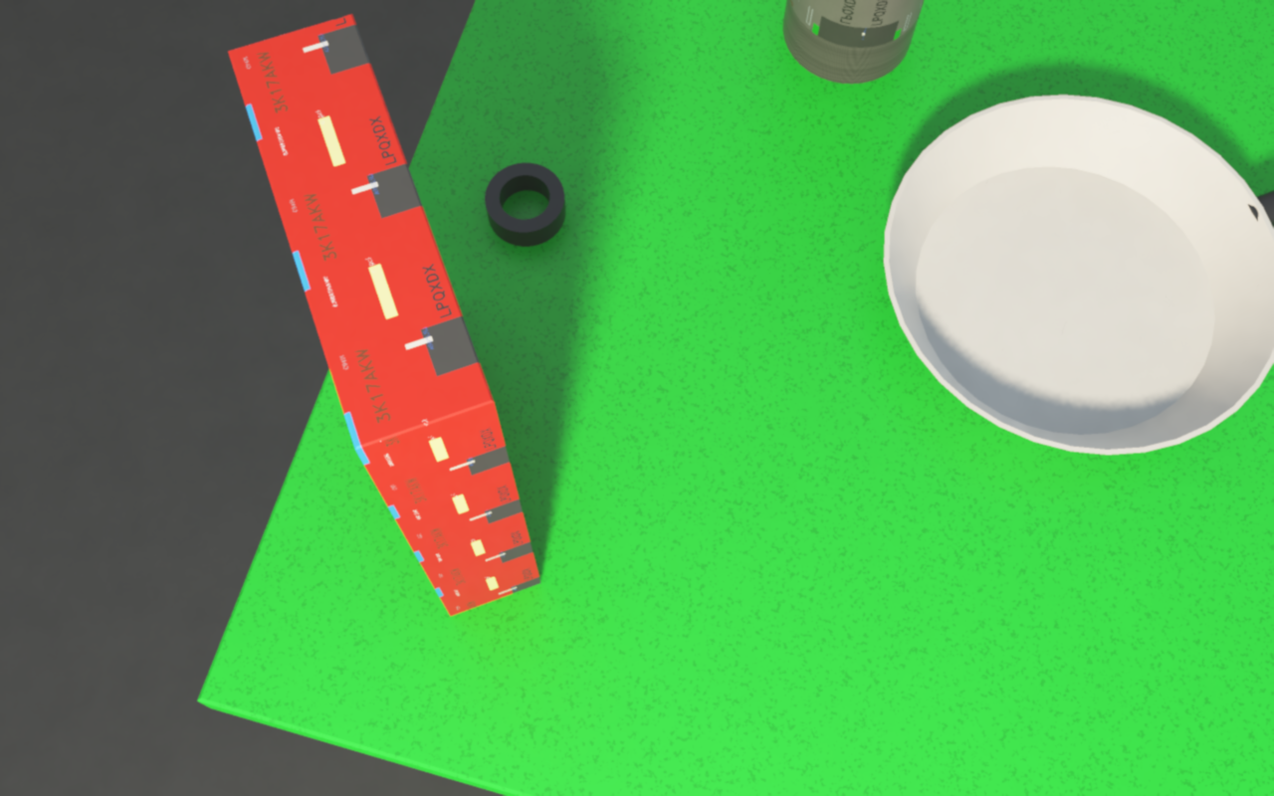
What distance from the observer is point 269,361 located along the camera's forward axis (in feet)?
5.864

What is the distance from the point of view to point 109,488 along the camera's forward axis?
172.2 cm

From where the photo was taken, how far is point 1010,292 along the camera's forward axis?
0.847 metres

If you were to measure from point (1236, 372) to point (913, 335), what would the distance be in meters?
0.193

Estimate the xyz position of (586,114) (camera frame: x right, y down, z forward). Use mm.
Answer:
(-33, -188, 899)

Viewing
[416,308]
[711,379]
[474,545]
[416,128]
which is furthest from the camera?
[416,128]

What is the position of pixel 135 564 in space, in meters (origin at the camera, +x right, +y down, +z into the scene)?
(-0.624, 0.208, 1.685)

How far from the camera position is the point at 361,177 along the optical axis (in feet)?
1.807

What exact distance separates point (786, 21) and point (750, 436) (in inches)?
11.47

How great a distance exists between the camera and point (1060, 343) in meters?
0.834

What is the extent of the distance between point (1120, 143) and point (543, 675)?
1.611ft

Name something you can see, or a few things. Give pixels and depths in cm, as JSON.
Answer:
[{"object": "box", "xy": [386, 310], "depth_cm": 52.9}]

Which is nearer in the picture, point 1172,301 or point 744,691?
point 744,691

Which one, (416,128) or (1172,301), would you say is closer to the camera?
(1172,301)

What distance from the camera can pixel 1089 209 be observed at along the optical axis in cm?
86.9

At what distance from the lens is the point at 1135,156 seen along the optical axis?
0.863 meters

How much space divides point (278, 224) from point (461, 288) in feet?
3.595

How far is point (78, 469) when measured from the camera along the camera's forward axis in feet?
5.680
